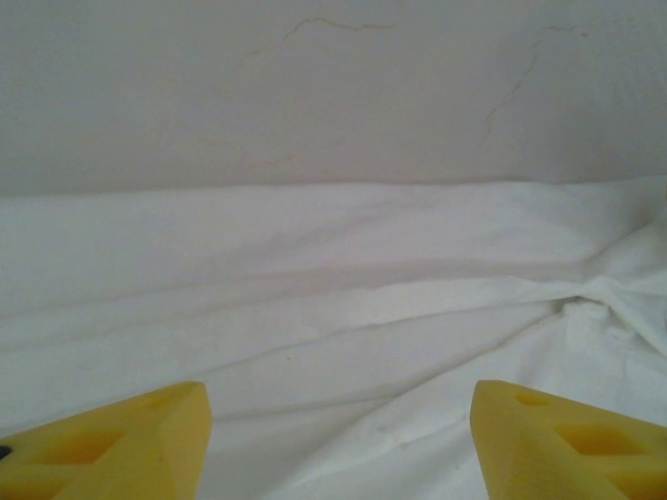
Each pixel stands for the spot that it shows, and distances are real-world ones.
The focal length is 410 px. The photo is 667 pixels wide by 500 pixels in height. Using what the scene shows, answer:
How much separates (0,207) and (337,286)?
165mm

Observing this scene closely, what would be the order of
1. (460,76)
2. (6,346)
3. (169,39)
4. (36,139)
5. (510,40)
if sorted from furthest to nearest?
(510,40)
(460,76)
(169,39)
(36,139)
(6,346)

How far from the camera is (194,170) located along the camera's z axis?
0.722 feet

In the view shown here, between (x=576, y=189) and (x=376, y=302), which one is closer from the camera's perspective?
(x=376, y=302)

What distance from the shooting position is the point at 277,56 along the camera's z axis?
25.8cm

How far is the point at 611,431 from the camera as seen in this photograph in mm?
69

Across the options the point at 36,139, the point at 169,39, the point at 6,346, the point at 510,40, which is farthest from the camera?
the point at 510,40

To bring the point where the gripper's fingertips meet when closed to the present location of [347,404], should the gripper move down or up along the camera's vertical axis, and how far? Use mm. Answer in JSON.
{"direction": "down", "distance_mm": 48}

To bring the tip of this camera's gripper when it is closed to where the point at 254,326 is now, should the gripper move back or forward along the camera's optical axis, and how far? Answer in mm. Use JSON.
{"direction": "forward", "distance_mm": 118}

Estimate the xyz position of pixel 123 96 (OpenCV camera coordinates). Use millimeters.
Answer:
(-112, -81, 215)

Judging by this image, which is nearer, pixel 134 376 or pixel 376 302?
pixel 134 376

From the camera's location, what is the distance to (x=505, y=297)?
0.28 metres

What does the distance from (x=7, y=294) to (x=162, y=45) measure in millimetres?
152

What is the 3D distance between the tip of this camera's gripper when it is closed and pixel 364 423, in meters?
0.14

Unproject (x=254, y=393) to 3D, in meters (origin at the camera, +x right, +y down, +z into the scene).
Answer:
(-0.039, 0.071, 0.203)

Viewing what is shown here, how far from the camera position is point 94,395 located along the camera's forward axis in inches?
7.02

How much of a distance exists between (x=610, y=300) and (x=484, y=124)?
157mm

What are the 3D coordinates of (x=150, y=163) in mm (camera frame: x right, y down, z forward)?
(-95, -45, 212)

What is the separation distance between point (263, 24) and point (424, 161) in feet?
0.45

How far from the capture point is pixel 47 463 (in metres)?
0.06

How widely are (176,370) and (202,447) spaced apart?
111 millimetres

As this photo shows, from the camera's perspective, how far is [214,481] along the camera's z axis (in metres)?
0.19

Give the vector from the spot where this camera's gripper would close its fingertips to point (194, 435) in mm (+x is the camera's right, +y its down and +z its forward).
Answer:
(-31, 5, -7)

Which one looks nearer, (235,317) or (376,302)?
(235,317)

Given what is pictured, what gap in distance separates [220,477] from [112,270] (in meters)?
0.11

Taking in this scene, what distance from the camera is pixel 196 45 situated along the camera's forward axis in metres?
0.24

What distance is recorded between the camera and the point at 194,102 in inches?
9.03
